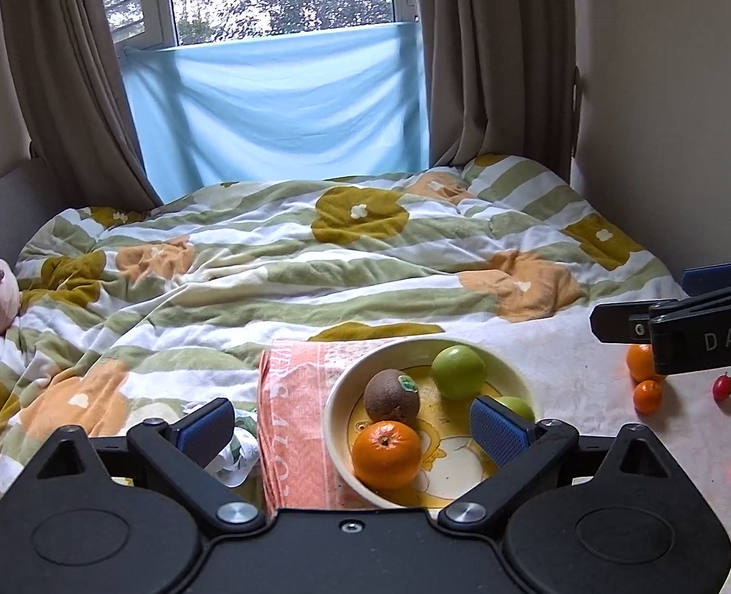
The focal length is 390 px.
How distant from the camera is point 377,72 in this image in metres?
1.319

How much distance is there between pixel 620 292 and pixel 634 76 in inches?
31.44

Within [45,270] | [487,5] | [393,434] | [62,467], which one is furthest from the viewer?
[487,5]

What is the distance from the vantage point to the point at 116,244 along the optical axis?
97.8 centimetres

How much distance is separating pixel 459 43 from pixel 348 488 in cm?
129.2

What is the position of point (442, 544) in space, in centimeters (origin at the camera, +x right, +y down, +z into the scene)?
(1.3, 4.1, 5.4)

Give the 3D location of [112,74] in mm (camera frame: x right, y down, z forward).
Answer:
(-906, -826, 1009)

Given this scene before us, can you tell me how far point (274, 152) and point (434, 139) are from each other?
62.2 centimetres

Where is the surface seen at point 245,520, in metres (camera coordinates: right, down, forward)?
(-0.021, 0.039, 0.058)

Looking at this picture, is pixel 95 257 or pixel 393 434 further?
pixel 95 257

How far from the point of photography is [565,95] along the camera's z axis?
1207 millimetres

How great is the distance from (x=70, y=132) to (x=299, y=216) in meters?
0.988

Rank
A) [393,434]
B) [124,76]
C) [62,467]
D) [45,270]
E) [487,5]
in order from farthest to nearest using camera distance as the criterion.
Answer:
[124,76] → [487,5] → [45,270] → [393,434] → [62,467]

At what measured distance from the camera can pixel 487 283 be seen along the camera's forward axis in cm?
79.8

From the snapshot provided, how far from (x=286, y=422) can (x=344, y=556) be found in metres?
0.329

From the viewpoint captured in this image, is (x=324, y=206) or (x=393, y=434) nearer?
(x=393, y=434)

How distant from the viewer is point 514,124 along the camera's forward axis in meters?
1.219

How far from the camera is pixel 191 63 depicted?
1.165 metres

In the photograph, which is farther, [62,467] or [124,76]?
[124,76]

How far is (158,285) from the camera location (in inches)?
34.16

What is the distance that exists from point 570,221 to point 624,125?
47.9cm

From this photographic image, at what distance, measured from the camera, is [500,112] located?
1165 mm

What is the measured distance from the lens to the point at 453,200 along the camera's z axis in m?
1.144
